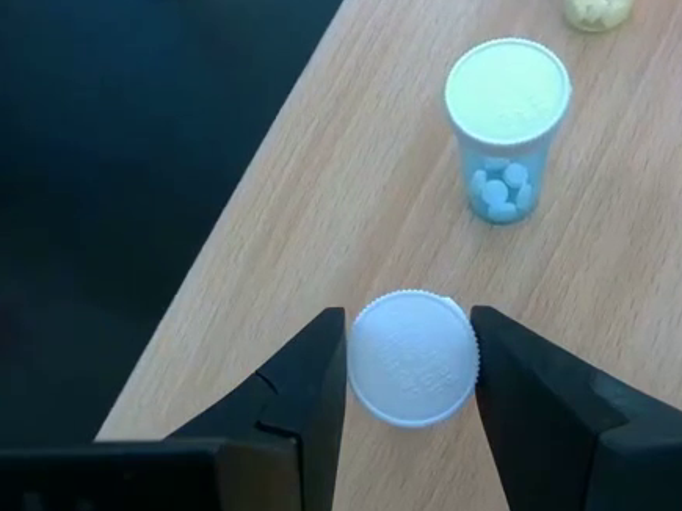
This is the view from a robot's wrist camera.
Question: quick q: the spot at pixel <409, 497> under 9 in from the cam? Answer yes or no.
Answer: Yes.

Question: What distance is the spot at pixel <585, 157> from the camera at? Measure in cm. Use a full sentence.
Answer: The z-distance from the camera to the spot at pixel <585, 157> is 16.5 cm.

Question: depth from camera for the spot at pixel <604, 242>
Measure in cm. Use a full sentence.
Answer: The distance from the camera to the spot at pixel <604, 242> is 15.7 cm.

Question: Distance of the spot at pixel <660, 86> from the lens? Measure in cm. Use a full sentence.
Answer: The z-distance from the camera to the spot at pixel <660, 86> is 16.1 cm.

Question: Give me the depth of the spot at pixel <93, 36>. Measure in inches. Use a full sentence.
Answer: From where the picture was taken, the spot at pixel <93, 36> is about 11.6 in away.

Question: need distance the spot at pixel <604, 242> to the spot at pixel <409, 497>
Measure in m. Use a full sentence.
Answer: The distance from the spot at pixel <604, 242> to the spot at pixel <409, 497> is 0.101 m.

